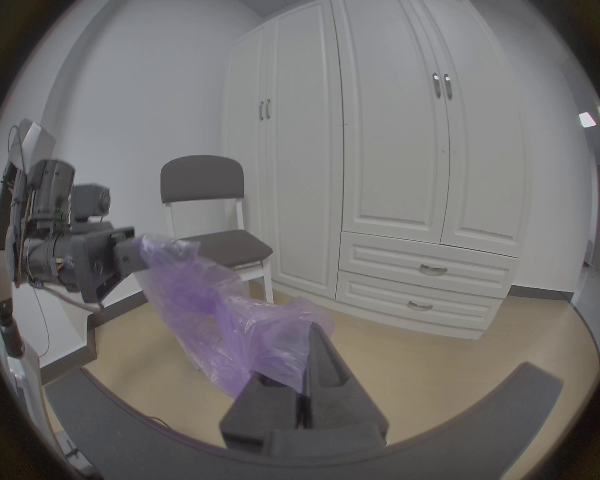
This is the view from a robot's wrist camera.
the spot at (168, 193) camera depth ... 22 inches
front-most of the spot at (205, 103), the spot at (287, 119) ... The spot at (287, 119)
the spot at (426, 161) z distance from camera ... 18 inches
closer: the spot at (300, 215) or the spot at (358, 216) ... The spot at (358, 216)
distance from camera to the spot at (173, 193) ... 23 inches
